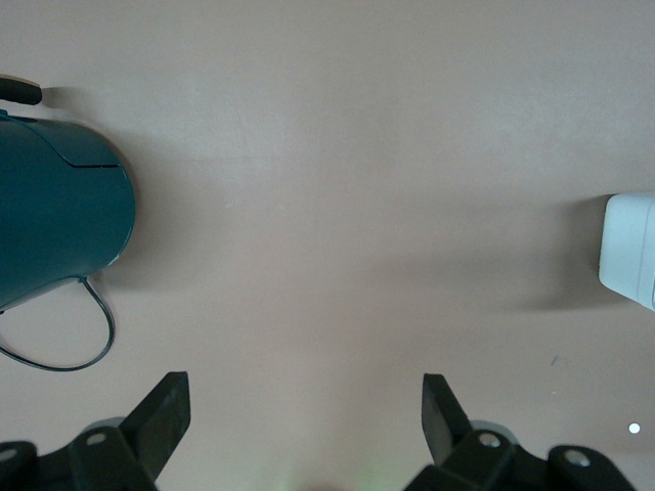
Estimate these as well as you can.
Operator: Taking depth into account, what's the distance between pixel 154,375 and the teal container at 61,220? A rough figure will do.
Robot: Roughly 327mm in a straight line.
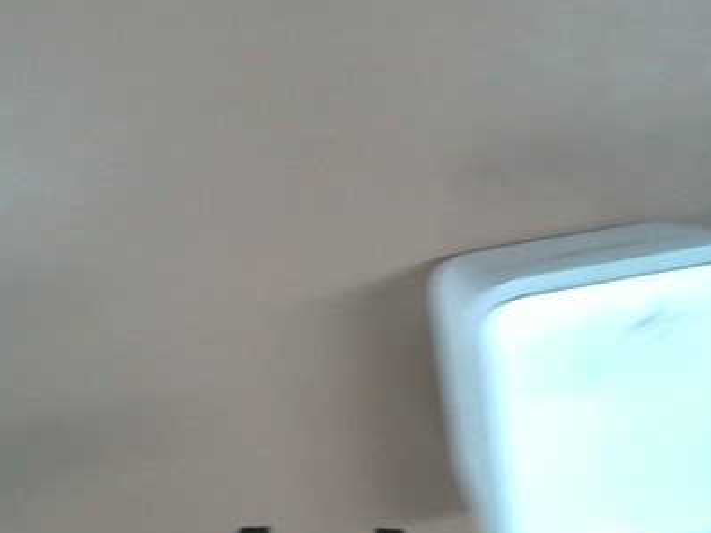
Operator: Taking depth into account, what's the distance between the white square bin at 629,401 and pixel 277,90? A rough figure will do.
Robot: Roughly 239mm in a straight line.
